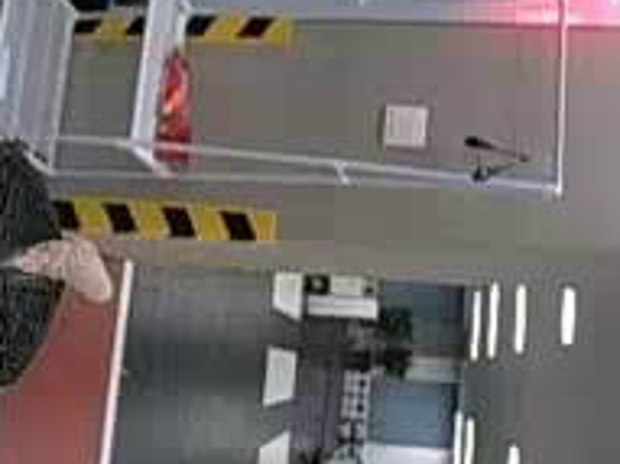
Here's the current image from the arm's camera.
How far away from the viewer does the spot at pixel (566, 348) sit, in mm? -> 6289 mm
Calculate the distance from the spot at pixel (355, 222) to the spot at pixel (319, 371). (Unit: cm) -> 896.7 cm
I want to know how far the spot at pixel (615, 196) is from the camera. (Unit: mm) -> 1991 mm
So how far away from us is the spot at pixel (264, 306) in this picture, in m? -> 6.365 m
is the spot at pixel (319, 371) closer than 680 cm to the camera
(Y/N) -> N
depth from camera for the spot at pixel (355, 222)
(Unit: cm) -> 207.7 cm
